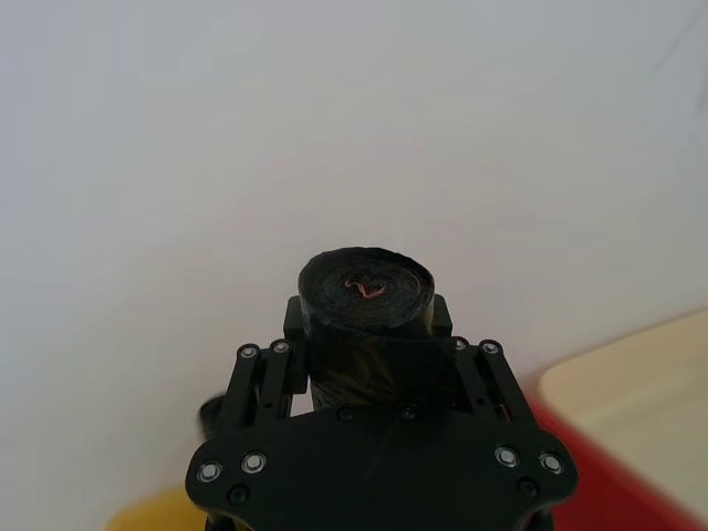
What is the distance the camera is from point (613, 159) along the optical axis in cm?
39.0

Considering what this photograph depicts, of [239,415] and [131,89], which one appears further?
[131,89]

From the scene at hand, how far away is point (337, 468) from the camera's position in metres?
0.108

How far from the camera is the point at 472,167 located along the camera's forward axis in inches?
13.51

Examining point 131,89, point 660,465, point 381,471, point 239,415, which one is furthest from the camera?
point 660,465

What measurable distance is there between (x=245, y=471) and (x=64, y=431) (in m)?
0.267

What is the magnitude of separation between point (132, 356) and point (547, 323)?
15.09 inches

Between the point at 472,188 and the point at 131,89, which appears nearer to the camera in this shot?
the point at 131,89

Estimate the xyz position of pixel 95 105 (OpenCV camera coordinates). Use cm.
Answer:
(-14.7, -8.7, 24.4)

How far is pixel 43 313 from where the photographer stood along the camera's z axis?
0.905 ft

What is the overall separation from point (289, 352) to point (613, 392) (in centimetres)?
48.8

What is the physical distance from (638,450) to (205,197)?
0.485 meters

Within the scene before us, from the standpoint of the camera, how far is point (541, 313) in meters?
0.440

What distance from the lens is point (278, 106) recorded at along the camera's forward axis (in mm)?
278

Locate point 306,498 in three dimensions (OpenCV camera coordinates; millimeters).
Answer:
(-11, 56, 101)

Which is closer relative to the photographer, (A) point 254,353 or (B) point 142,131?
(A) point 254,353

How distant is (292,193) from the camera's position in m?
0.306

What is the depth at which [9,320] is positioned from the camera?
0.269 meters

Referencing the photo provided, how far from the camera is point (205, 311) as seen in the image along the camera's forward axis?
31.8 cm

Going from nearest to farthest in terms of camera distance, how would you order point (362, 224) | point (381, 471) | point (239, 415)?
1. point (381, 471)
2. point (239, 415)
3. point (362, 224)

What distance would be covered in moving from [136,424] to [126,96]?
0.746 feet

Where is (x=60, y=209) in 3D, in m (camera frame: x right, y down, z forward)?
(-0.179, -0.030, 0.261)
